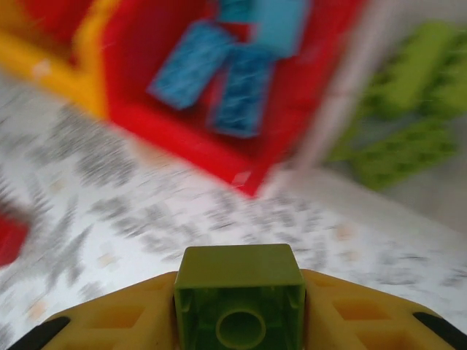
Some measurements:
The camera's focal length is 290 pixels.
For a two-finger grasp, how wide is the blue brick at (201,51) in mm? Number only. 34
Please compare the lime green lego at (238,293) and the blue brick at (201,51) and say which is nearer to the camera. lime green lego
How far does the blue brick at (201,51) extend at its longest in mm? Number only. 68
